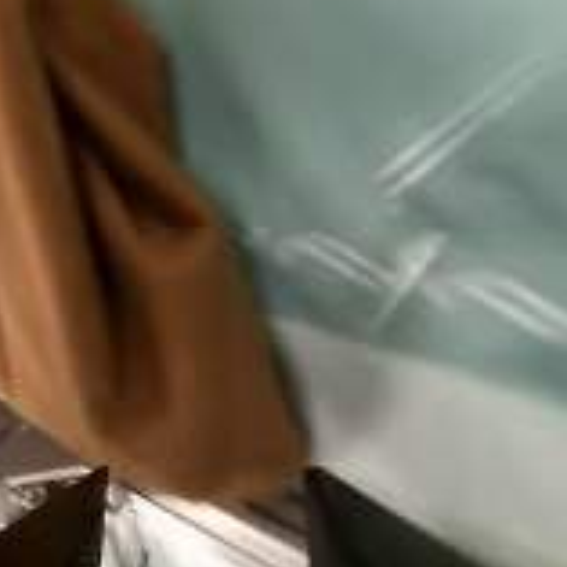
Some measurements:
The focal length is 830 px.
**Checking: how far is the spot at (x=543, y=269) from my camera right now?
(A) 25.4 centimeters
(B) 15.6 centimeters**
B

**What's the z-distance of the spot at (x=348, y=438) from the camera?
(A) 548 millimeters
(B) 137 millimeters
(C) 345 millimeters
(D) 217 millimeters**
D

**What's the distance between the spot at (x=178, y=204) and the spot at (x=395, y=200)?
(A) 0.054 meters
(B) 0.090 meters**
A

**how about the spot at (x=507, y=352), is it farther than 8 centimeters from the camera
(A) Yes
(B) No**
A

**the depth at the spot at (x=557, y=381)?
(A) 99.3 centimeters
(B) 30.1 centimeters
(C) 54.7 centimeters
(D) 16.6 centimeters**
D

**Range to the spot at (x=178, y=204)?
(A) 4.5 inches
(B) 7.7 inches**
B

